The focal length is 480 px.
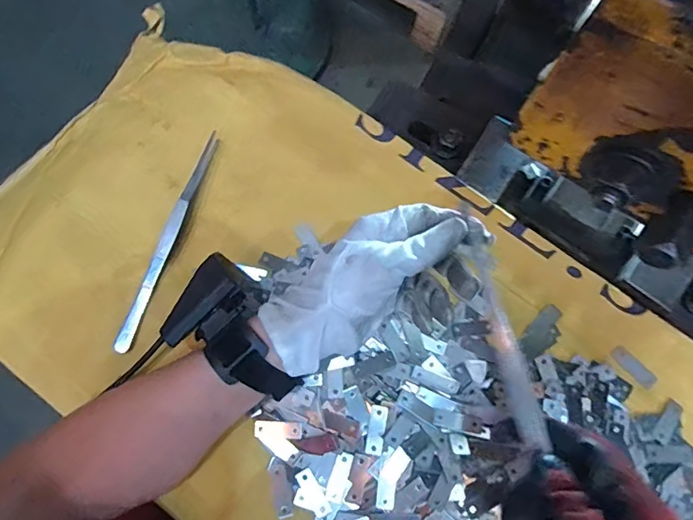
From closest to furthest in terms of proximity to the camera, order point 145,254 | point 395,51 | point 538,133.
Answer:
point 538,133 < point 145,254 < point 395,51

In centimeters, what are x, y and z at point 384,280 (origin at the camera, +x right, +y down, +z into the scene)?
(2.2, 1.2, 28.9)

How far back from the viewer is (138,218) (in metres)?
0.38

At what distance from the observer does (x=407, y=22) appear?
1.21 metres

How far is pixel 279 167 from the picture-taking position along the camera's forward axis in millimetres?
408

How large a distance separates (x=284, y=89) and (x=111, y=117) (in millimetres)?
150

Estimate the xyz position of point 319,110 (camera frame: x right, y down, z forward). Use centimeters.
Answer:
(-2.4, -12.7, 41.4)

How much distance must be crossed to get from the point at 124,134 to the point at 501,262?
1.081ft

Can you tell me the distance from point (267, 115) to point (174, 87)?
0.267 feet

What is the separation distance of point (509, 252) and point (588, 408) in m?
0.13

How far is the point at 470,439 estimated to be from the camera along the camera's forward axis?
1.137 feet

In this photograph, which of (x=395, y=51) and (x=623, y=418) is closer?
(x=623, y=418)

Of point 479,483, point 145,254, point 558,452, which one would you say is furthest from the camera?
point 145,254

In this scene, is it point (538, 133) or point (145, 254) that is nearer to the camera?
point (538, 133)

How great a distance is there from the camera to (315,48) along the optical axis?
1223 millimetres

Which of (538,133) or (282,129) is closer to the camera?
(538,133)

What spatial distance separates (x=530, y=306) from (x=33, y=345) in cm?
39.9

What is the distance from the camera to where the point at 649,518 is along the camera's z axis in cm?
23.8

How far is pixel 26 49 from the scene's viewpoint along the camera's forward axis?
116.0 centimetres

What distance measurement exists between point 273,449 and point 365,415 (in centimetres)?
7.2

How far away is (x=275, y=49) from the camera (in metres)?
1.18

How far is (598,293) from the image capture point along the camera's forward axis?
0.39m

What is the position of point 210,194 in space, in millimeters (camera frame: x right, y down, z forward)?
(-115, -55, 395)
